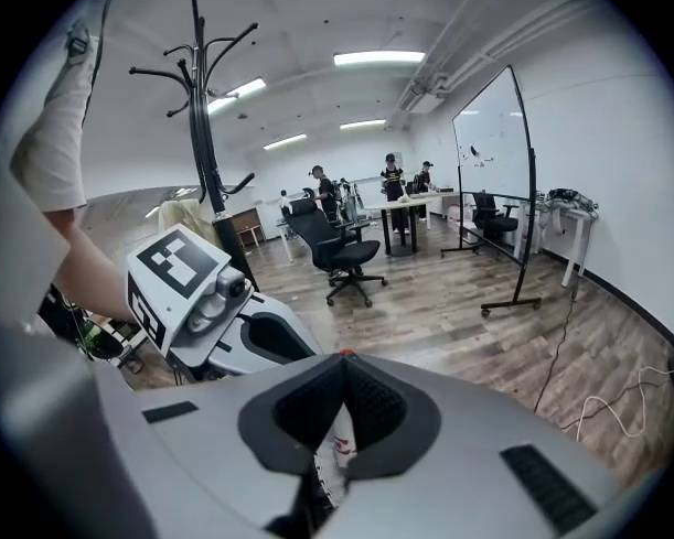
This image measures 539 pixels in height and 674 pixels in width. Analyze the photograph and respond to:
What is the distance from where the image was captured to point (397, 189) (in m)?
2.579

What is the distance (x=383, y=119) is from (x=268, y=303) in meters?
5.235

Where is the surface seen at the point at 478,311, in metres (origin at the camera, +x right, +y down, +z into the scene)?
(1.090, 0.323, 1.028)

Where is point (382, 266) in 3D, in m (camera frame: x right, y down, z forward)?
(0.597, -0.045, 2.155)

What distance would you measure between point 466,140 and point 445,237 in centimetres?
173.5

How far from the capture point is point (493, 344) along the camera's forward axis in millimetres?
747

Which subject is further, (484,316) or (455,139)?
(455,139)

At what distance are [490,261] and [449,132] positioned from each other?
125.62 inches

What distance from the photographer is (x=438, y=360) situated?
32.03 inches

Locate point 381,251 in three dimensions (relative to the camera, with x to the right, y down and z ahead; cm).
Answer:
(71.6, -28.9, 264.8)

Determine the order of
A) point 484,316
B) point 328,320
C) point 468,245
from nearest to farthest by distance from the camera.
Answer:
point 484,316 < point 328,320 < point 468,245

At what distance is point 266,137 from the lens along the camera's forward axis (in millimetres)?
3964

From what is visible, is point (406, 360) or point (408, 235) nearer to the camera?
point (406, 360)

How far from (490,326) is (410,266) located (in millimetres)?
1196

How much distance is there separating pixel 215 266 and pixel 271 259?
3841mm

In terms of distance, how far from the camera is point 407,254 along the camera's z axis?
7.577ft

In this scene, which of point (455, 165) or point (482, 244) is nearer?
point (482, 244)

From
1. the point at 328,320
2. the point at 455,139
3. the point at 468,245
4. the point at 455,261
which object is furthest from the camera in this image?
the point at 455,139

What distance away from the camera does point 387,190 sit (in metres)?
2.622

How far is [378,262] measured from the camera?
2.279m

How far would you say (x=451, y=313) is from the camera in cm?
110.9

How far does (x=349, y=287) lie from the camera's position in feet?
6.114

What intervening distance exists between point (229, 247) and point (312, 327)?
112.2 centimetres
